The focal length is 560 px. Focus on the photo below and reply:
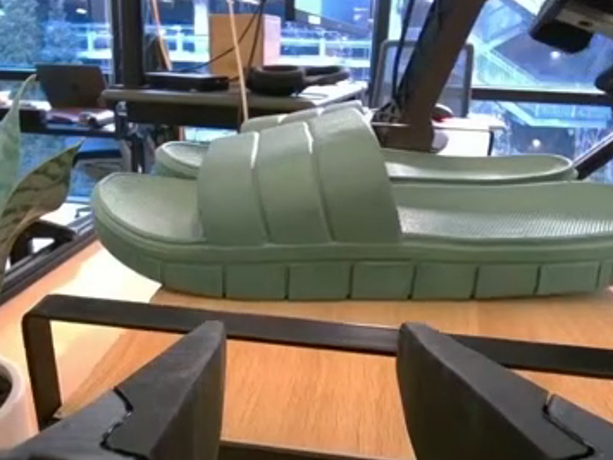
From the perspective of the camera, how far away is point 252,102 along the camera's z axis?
1.081 meters

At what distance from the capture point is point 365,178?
0.225m

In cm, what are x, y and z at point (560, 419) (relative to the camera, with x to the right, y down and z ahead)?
(3.1, 2.3, 6.9)

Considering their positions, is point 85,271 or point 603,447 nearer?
point 603,447

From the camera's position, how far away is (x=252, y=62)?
1.178 m

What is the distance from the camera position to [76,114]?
211.3 cm

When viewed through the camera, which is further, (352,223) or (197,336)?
(352,223)

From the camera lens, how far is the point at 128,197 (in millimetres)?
259

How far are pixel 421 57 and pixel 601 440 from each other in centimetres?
63.1

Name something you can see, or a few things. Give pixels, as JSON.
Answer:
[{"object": "shelf", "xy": [310, 400]}]

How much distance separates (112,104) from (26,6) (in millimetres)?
2325

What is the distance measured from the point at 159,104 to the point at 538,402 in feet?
3.786

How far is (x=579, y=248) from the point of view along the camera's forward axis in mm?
254

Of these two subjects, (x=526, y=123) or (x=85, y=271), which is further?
(x=526, y=123)

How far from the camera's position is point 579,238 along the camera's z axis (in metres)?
0.254

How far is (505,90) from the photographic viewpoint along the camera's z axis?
10.439 ft

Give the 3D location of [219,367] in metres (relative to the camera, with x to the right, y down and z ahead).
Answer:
(-0.015, 0.023, 0.092)

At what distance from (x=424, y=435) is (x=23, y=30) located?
11.502 ft
